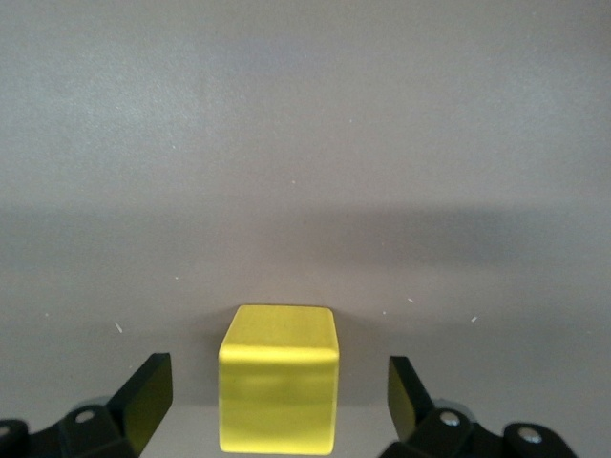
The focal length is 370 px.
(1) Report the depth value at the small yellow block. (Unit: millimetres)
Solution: Roughly 152 millimetres from the viewpoint.
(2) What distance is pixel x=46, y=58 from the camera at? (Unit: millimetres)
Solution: About 174 millimetres.
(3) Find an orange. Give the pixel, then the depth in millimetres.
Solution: I don't see any orange in this image.
